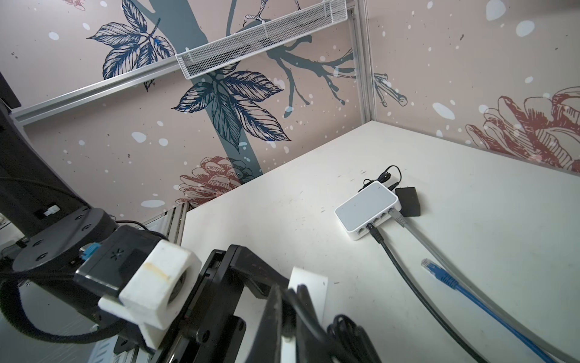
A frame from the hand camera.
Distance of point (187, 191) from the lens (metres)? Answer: 0.684 m.
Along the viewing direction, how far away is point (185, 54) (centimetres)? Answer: 50.7 cm.
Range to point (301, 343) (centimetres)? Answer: 6.4 cm.
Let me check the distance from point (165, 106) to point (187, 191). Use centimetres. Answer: 25.6 cm.
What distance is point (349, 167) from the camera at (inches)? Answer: 21.7 in.
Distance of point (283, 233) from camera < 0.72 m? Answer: Yes.
